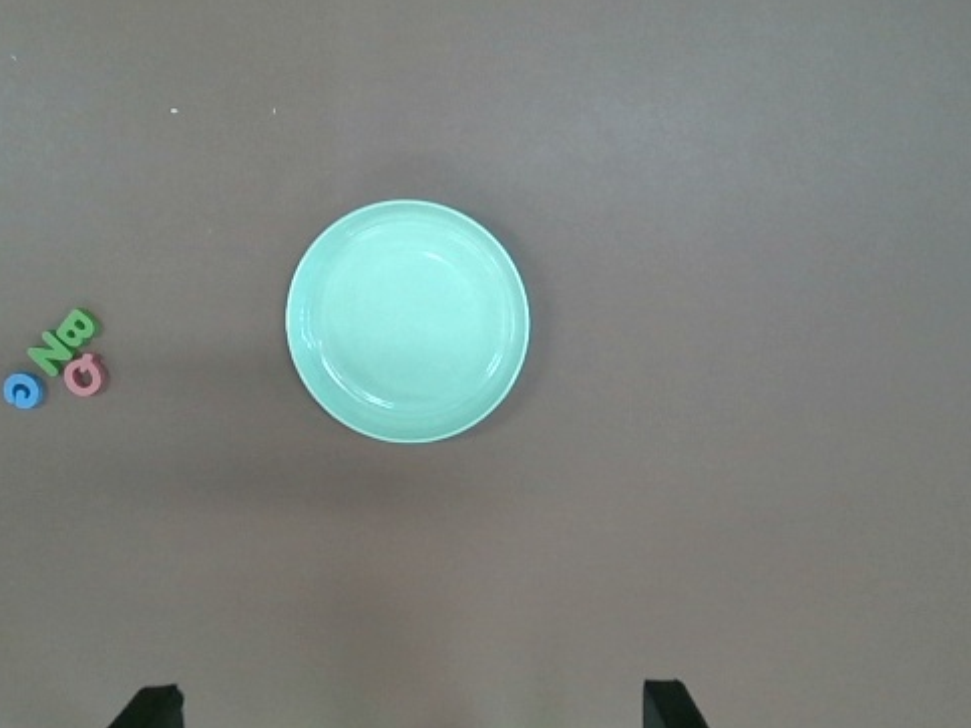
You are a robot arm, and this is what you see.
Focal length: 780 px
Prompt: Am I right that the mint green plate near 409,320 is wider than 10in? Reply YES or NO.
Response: NO

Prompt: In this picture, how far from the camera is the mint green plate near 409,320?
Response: Around 654mm

